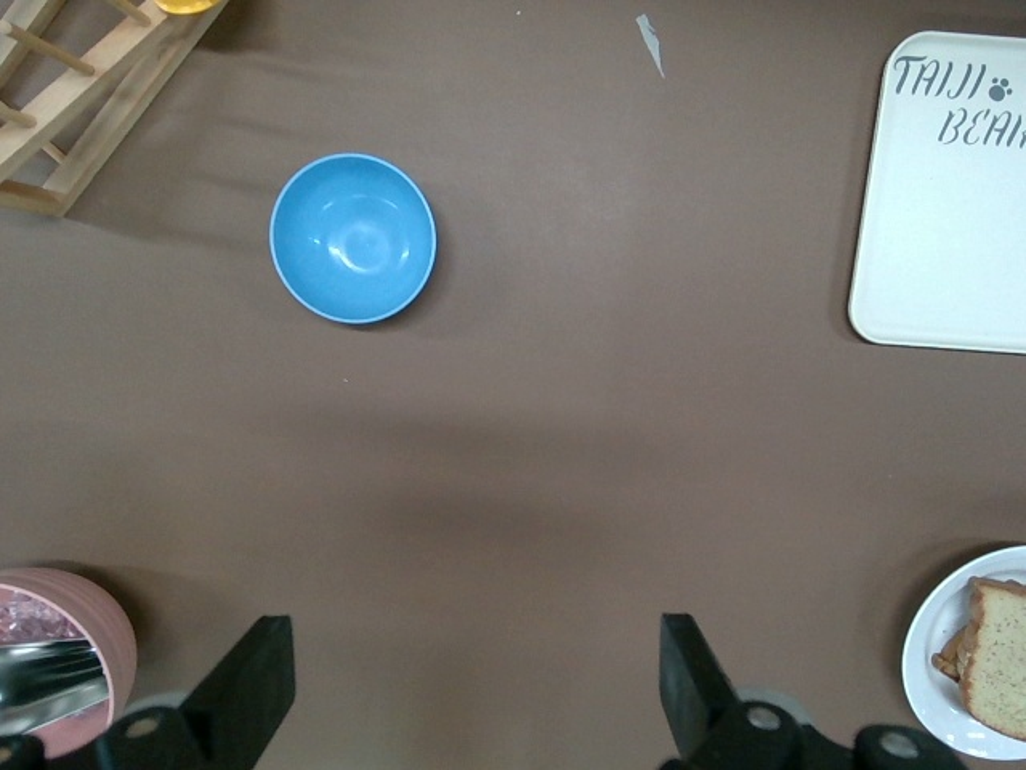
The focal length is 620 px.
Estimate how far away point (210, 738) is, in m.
0.112
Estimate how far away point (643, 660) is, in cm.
61.4
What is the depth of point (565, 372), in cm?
56.9
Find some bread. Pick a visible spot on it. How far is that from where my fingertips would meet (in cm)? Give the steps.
Where the fingertips would meet: at (479, 627), depth ~ 16.4 cm
Bread: at (1001, 655), depth ~ 56.0 cm
Ahead = object depth - fingertip depth = 56.0 - 16.4 = 39.6 cm
Right of the fingertips ~ 44.9 cm
Down from the fingertips ~ 17.7 cm
Distance = sqrt(ahead**2 + right**2 + down**2) = sqrt(39.6**2 + 44.9**2 + 17.7**2) = 62.4 cm
